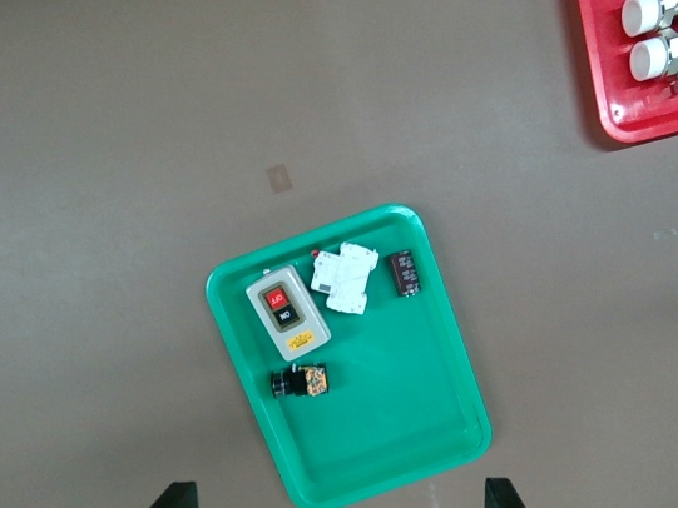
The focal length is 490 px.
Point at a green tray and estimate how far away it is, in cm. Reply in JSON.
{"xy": [400, 418], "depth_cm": 61.7}
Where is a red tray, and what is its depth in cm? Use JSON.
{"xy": [637, 111], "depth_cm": 57.2}
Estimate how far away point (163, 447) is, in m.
0.610
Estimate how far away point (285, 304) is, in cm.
53.8
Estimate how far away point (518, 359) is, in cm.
61.4
